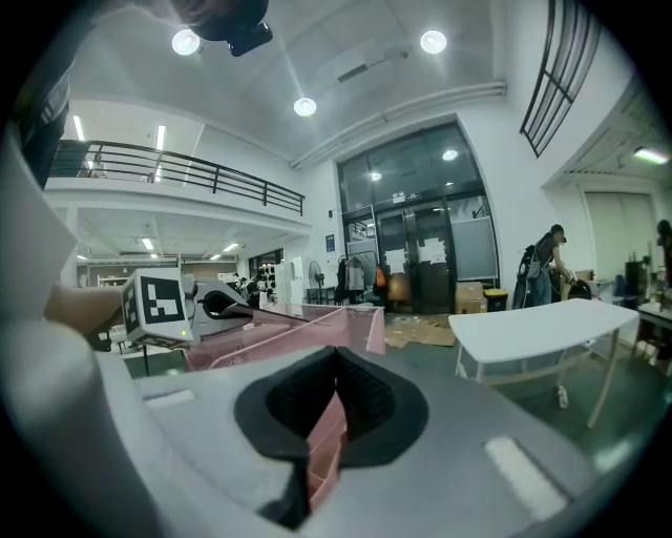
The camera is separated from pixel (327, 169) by 4.24 m.
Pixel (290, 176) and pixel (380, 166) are 2.72 m apart.
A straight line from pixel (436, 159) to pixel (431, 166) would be 0.24 m long.
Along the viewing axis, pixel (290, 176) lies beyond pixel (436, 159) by 1.52 m.
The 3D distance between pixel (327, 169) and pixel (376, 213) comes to 2.09 m.
